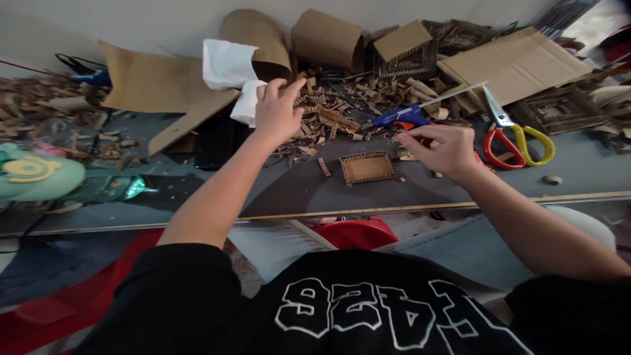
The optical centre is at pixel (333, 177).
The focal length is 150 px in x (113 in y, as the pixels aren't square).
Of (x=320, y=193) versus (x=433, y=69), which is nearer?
(x=320, y=193)

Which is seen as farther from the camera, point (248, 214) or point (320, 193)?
point (248, 214)

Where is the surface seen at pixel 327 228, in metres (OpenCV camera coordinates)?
(-0.021, 0.228, 0.515)

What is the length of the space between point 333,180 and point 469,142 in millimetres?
220

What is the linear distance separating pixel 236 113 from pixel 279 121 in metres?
0.177

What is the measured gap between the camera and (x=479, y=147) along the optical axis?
0.317 m

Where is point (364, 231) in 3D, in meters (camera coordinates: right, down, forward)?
(0.104, 0.240, 0.515)

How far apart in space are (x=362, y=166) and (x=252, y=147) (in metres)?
0.202

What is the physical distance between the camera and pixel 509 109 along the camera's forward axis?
1.112 ft

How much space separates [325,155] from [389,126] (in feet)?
0.547

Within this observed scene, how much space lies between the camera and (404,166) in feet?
1.040

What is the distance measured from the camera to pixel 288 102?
0.255 metres

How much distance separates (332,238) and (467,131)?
19.55 inches

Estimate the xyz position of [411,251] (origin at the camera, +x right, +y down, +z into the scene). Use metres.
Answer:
(0.185, 0.232, 0.366)

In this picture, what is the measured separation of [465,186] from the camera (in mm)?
228

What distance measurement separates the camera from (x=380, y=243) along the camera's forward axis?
1.694 feet

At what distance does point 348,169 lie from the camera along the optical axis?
12.26 inches

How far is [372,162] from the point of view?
0.314 m

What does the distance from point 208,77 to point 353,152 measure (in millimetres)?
394

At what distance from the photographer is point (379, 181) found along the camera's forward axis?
0.306m
